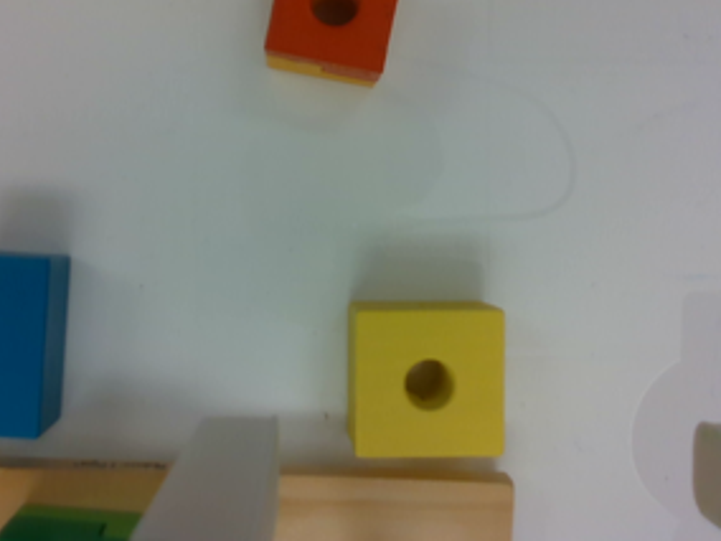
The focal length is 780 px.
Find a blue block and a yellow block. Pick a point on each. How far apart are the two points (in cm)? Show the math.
Blue block: pixel (13, 293), depth: about 25.8 cm
Yellow block: pixel (425, 361), depth: about 27.9 cm
Offset across the image: about 14.1 cm
Depth offset = 27.9 - 25.8 = 2.1 cm
Total distance = sqrt(offset across the image^2 + depth offset^2) = sqrt(14.1^2 + 2.1^2) = 14.3 cm
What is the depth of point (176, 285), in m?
0.288
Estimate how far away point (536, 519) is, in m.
0.294
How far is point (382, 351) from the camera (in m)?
0.261
